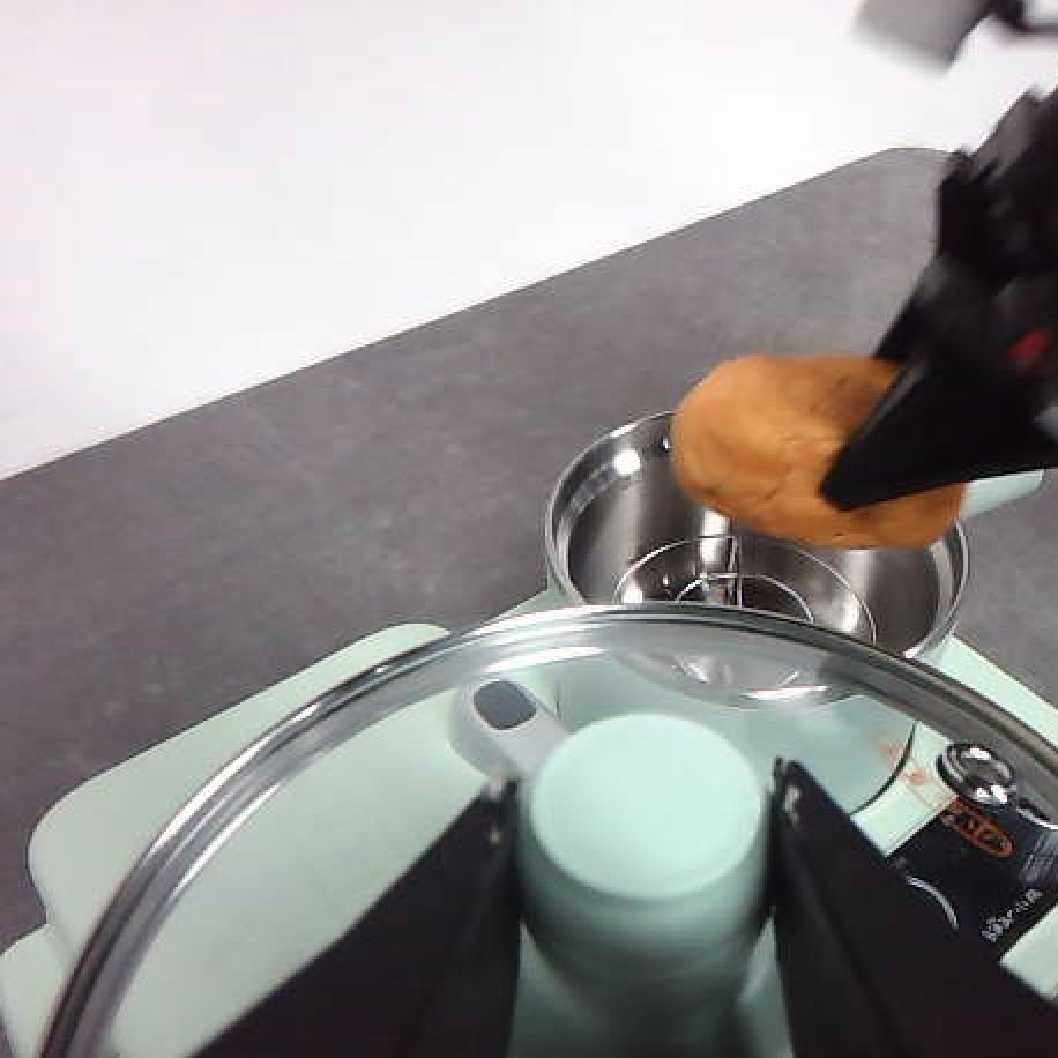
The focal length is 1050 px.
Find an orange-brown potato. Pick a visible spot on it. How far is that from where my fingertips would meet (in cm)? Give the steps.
Where the fingertips would meet: at (654, 807), depth ≈ 12.3 cm
Orange-brown potato: at (758, 433), depth ≈ 33.6 cm
Forward = object depth − fingertip depth = 33.6 − 12.3 = 21.3 cm
Right of the fingertips ≈ 3.5 cm
Down from the fingertips ≈ -6.9 cm
Straight-line distance = √(forward² + right² + down²) = √(21.3² + 3.5² + (-6.9)²) = 22.7 cm
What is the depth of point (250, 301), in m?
0.66
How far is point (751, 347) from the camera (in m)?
0.75
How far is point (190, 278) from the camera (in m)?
0.63
